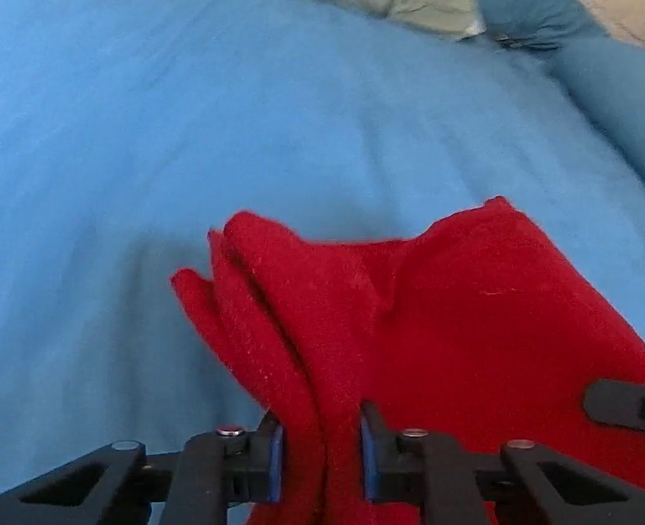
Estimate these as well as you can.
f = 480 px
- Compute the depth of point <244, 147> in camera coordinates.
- 39.6 cm
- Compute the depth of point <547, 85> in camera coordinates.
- 98.7 cm
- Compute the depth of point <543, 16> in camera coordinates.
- 116.5 cm
